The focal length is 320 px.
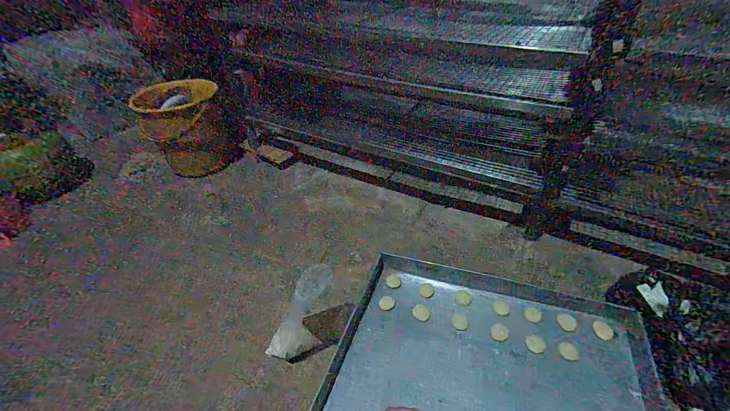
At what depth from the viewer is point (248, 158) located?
1.800 ft

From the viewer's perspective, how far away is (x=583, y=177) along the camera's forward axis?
2.314 ft

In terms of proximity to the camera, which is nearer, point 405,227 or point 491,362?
point 491,362

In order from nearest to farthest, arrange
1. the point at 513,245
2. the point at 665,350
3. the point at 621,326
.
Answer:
the point at 665,350
the point at 621,326
the point at 513,245

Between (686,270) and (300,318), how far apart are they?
71.9 cm

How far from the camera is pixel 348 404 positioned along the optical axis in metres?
0.56

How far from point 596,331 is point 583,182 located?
31.8cm

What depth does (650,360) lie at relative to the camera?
0.54 meters

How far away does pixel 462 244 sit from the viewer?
33.13 inches

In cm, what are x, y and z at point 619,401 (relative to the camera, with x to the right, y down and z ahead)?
(41.0, 31.5, 50.8)

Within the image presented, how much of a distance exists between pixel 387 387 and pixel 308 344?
0.17 meters

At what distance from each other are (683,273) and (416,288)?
1.569 feet

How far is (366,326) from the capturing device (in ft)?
2.14

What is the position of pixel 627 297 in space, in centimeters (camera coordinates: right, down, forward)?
(52.0, 18.2, 62.7)

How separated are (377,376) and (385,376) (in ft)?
0.05

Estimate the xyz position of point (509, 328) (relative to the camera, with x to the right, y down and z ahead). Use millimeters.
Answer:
(288, 246, 631)

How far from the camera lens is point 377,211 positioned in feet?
2.83

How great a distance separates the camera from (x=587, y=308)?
0.63m

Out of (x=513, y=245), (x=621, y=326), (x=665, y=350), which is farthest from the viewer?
(x=513, y=245)

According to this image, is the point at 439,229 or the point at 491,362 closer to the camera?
the point at 491,362

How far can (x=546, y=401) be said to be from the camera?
539 mm

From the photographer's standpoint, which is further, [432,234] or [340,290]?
[432,234]

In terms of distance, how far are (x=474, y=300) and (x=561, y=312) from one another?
166 mm
